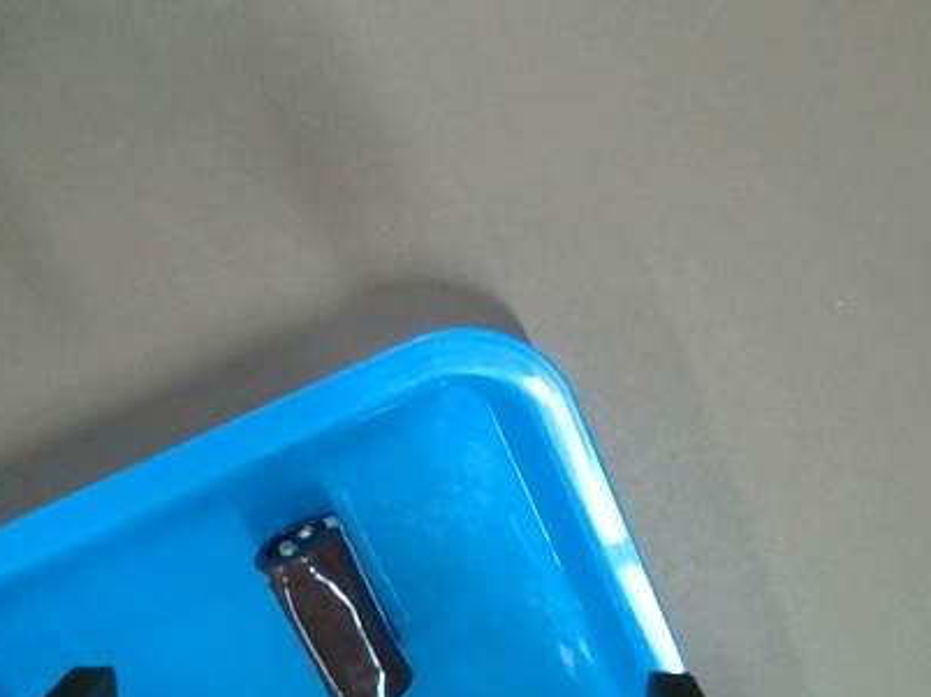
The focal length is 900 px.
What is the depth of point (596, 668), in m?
0.32
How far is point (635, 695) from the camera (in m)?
0.32
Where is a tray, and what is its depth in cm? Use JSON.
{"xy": [154, 475], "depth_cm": 26.0}
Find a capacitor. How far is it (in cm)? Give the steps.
Position in the image: (336, 614)
Opposite edges: (300, 638), (373, 598)
Apparent size = √((373 − 300)² + (638 − 598)²) = 83 px
True size ≈ 2.6 cm
Depth = focal length × true size / apparent size = 900 × 2.6 / 83 = 28.2 cm
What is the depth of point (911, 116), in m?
0.28
